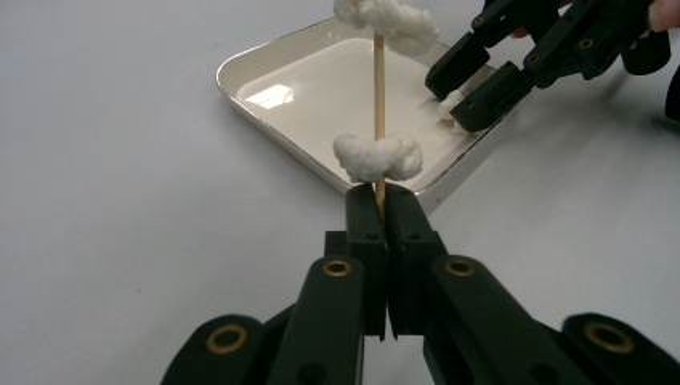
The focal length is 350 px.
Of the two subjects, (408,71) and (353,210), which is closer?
(353,210)

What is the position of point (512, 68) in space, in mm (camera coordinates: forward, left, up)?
(182, -90, 65)

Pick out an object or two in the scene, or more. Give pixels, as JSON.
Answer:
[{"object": "thin skewer", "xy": [380, 89]}]

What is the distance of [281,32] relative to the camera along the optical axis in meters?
0.283

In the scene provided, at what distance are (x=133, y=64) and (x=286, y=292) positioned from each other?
20.2cm

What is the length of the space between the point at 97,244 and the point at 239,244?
62 mm

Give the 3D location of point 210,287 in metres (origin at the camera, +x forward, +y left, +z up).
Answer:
(0.142, 0.053, -0.039)

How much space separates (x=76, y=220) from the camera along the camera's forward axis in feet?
0.518

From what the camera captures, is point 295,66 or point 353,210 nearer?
point 353,210

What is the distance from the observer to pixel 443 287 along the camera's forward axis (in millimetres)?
63

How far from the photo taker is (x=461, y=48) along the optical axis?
0.212 m

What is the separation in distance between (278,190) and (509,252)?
0.381 feet

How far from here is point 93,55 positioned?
9.62 inches

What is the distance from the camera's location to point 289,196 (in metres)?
0.176

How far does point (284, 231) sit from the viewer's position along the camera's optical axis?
16.2cm

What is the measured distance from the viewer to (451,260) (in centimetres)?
7.1

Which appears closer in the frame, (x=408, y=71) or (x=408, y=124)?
(x=408, y=124)

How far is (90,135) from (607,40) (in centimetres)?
26.5
